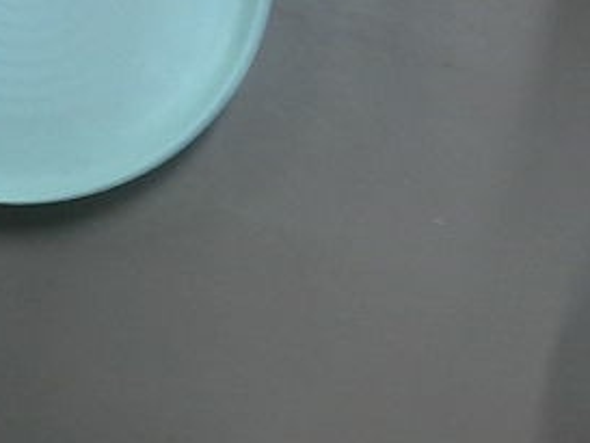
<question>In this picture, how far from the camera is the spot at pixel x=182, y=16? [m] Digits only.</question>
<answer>0.399</answer>
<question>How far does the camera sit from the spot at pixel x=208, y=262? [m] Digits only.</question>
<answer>0.391</answer>
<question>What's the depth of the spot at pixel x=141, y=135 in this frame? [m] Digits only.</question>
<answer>0.391</answer>
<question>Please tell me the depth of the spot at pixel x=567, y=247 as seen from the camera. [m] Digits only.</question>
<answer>0.406</answer>
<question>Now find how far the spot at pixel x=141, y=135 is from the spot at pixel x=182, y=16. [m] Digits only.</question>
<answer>0.050</answer>
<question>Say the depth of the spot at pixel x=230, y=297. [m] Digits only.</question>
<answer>0.391</answer>
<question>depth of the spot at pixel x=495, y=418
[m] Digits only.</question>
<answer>0.395</answer>
